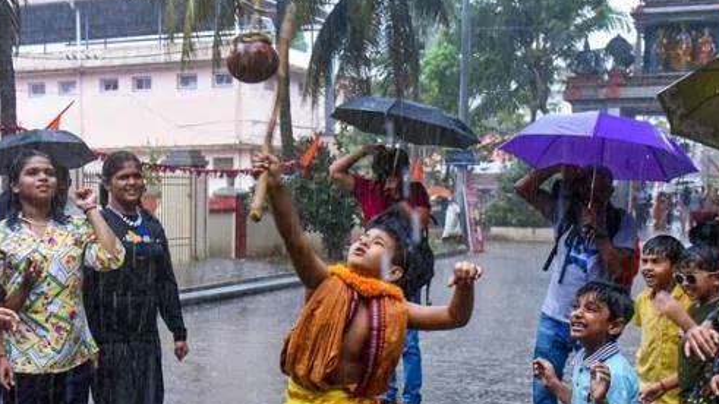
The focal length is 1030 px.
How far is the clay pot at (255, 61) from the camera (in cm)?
422.3
